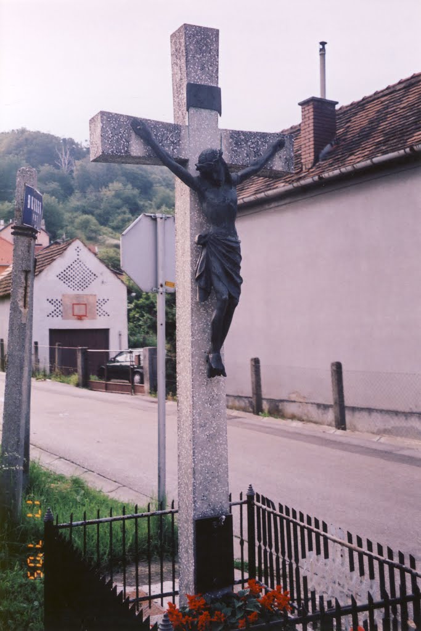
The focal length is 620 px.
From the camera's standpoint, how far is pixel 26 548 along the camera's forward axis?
15.5 feet

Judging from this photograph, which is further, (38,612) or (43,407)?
(43,407)

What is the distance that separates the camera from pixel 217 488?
3596 millimetres

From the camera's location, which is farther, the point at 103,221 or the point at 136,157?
the point at 103,221

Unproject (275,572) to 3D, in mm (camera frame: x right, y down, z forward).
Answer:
(500, 1988, 4773)

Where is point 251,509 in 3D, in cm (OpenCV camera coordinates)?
(27, 128, 408)

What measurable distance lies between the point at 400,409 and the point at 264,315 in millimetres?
4563

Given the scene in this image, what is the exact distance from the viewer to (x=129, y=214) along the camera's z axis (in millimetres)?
59562

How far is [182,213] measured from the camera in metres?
3.77

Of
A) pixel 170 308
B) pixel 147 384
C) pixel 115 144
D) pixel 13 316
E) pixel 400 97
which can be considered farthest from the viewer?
pixel 170 308

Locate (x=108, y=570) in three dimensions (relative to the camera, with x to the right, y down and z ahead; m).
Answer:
(-0.76, 1.91, 4.62)

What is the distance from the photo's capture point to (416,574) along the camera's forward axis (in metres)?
2.87

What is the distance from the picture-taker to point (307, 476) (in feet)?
28.1

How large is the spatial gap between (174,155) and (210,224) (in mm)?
506

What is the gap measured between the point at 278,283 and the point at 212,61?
1135cm

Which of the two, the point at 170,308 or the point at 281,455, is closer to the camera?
the point at 281,455

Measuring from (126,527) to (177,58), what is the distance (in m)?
3.79

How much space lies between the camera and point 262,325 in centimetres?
1557

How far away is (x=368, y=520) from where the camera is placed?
664cm

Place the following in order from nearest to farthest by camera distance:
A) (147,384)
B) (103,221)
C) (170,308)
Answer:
(147,384), (170,308), (103,221)

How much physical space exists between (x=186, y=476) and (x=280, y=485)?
469cm

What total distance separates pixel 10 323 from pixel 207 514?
8.91ft

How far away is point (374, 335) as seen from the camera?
41.3 feet
